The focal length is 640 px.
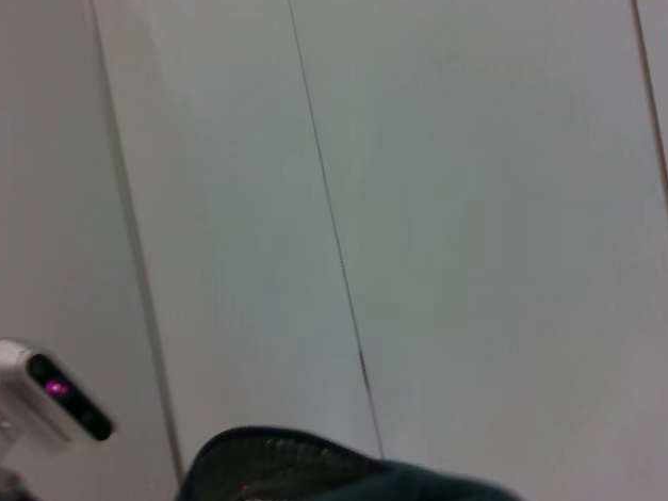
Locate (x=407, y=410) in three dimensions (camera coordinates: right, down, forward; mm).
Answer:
(76, 167, 669)

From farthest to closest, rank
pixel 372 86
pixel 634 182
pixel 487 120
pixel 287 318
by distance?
pixel 287 318 → pixel 372 86 → pixel 487 120 → pixel 634 182

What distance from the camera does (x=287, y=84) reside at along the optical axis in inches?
29.43

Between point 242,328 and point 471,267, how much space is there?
510 millimetres

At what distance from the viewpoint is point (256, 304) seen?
3.035ft

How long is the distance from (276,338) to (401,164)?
1.239ft

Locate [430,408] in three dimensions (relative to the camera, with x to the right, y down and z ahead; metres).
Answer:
(0.096, 0.156, 0.637)

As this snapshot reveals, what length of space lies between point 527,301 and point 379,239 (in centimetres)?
18.7

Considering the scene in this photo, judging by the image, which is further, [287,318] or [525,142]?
[287,318]

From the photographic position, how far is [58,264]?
1.326m

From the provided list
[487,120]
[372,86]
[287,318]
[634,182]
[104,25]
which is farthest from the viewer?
[104,25]

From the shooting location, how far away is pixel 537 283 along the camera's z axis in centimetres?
49.7

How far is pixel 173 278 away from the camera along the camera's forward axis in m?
1.205

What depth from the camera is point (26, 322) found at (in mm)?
1298

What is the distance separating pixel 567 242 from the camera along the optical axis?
468 mm

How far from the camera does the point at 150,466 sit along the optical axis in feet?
4.574

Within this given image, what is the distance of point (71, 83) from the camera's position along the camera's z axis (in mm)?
1357

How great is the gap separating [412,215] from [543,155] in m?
0.159

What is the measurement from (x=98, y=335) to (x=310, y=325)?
2.363 feet

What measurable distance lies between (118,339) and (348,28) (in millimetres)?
958

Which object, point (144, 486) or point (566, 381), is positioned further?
point (144, 486)

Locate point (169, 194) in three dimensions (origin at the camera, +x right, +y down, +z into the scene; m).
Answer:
(-0.287, -0.098, 1.134)

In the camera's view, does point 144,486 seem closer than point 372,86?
No
